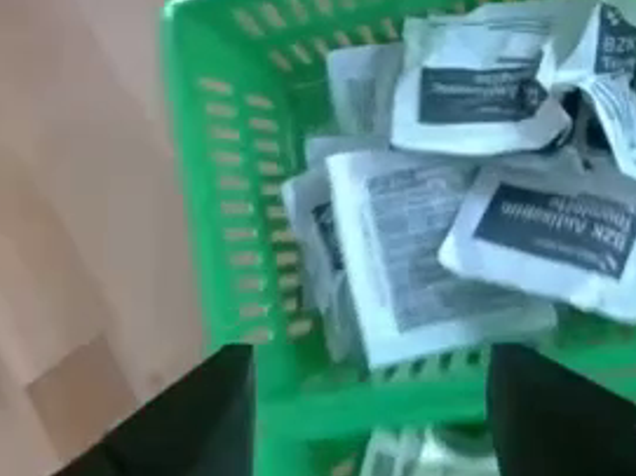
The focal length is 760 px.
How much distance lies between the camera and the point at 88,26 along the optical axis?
0.883 feet

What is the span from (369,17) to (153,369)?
133 millimetres

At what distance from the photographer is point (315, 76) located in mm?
237

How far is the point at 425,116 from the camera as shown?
19.6 cm

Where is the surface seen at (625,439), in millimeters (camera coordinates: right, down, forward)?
(30, 20, 74)

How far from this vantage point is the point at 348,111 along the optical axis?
0.22 m

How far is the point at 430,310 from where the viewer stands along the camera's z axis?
19.5cm

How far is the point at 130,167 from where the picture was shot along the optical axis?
26.1cm

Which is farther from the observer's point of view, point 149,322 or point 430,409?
point 149,322

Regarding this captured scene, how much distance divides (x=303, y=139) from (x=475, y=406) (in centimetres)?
10.4

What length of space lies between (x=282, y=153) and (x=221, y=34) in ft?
0.13

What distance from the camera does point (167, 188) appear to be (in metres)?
0.26

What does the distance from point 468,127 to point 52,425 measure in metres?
0.17

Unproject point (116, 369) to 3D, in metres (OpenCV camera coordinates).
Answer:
(-0.069, 0.045, 0.258)

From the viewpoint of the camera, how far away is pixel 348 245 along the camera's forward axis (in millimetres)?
198

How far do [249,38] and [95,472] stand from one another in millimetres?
168

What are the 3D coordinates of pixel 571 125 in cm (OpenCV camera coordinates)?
(6.1, -2.7, 18.4)

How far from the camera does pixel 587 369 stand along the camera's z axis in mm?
167

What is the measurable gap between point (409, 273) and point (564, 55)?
69 mm

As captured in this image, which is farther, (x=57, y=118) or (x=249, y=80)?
(x=57, y=118)

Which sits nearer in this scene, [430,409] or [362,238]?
[430,409]

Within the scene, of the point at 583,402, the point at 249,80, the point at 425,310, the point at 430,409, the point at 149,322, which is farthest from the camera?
the point at 149,322

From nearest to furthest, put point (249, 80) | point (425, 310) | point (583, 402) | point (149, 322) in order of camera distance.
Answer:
point (583, 402) → point (425, 310) → point (249, 80) → point (149, 322)
